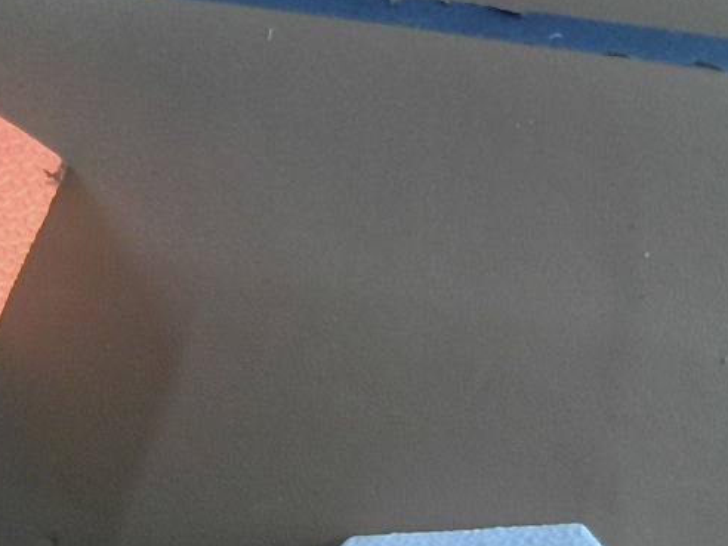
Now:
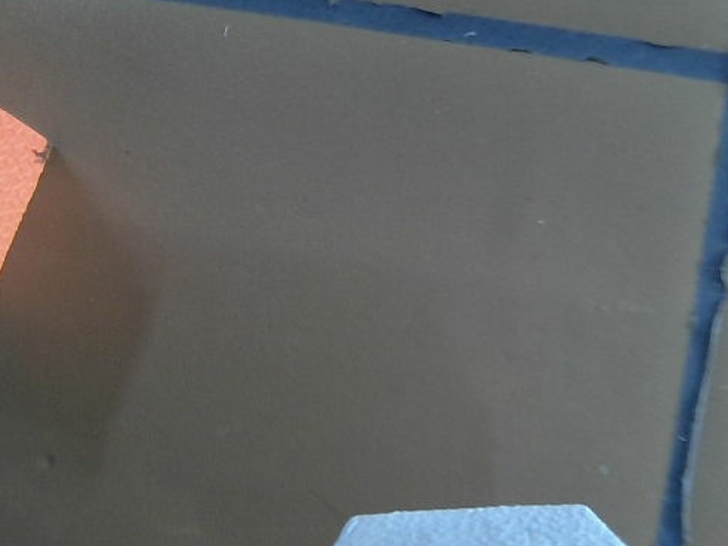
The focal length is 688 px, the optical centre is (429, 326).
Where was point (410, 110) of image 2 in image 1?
[486, 123]
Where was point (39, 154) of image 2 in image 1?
[51, 175]
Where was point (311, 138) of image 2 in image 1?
[369, 156]
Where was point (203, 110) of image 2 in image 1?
[243, 124]
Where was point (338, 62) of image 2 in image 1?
[401, 69]
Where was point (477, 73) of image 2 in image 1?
[564, 80]
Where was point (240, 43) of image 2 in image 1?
[287, 48]
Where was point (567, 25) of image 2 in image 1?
[670, 26]
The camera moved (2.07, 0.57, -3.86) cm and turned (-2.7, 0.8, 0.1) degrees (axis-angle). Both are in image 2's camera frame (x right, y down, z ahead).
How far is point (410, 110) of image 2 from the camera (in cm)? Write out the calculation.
Match in image 1: (486, 123)
Lens distortion: small
With the camera's turn undone = (486, 123) rotated by (2.7, -0.8, -0.1) degrees = (477, 87)
Parallax in x = 477 - 410 = 67 px
Pixels from centre = 477 - 429 = 48 px
Depth = (focal length * move right - pixels from centre * move ahead) / parallax = (688 * 2.07 - 48 * (-3.86)) / 67 = (1424.16 - (-185.28)) / 67 = 1609.44 / 67 = 24.0 cm
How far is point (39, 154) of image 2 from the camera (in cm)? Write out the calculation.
Match in image 1: (51, 175)
Lens distortion: small
With the camera's turn undone = (51, 175) rotated by (2.7, -0.8, -0.1) degrees = (34, 140)
Parallax in y = 140 - 154 = -14 px
Pixels from centre = 140 - 326 = -186 px
Depth = (focal length * move down - pixels from centre * move ahead) / parallax = (688 * 0.57 - (-186) * (-3.86)) / (-14) = (392.16 - 717.96) / (-14) = -325.8 / (-14) = 23.3 cm
